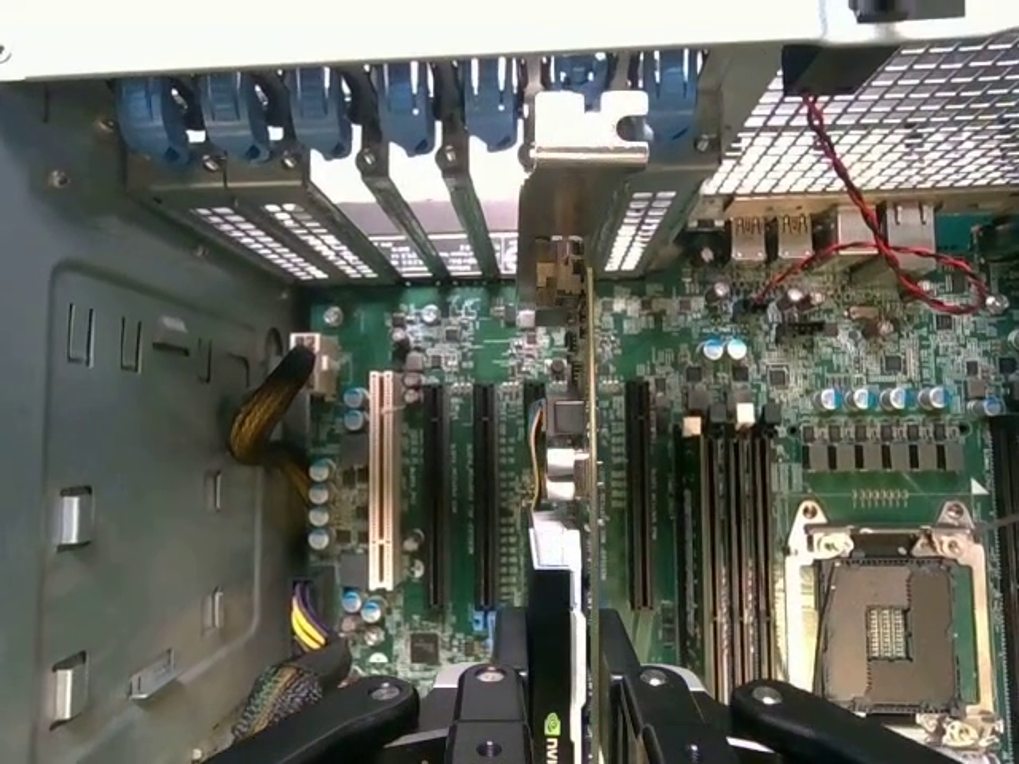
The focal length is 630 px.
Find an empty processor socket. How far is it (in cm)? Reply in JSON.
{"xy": [884, 623], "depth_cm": 24.3}
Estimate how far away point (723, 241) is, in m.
0.251
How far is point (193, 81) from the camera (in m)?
0.146
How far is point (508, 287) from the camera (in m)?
0.264
